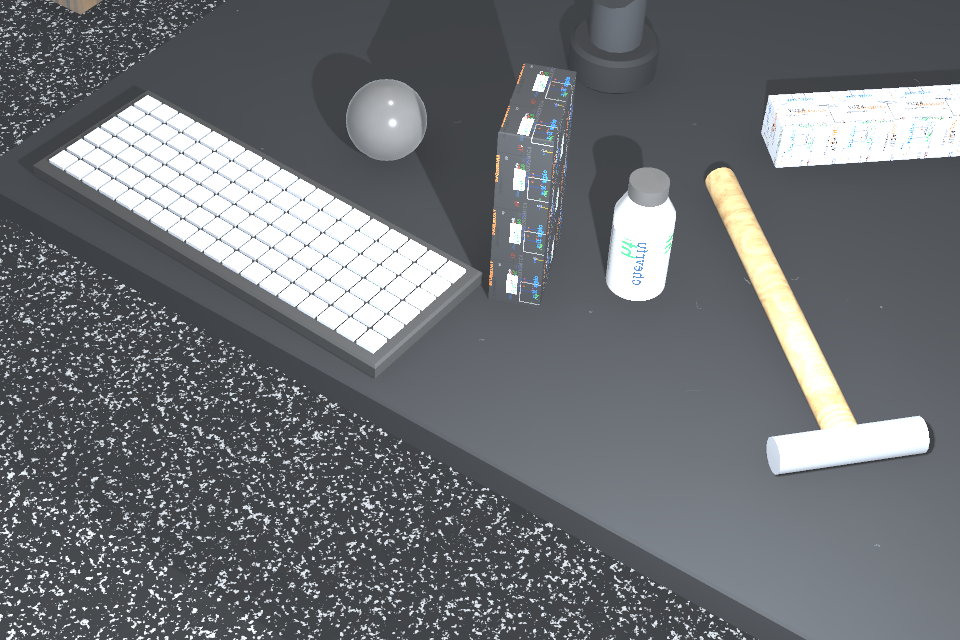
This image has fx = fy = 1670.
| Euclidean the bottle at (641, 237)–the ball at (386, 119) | 0.24 metres |
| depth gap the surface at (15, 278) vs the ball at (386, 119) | 1.02 metres |
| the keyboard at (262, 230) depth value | 1.30 metres |
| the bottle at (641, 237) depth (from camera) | 1.23 metres |
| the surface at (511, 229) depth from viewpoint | 1.22 metres |
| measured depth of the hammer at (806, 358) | 1.21 metres |
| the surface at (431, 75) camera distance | 1.47 metres |
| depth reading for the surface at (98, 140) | 1.36 metres |
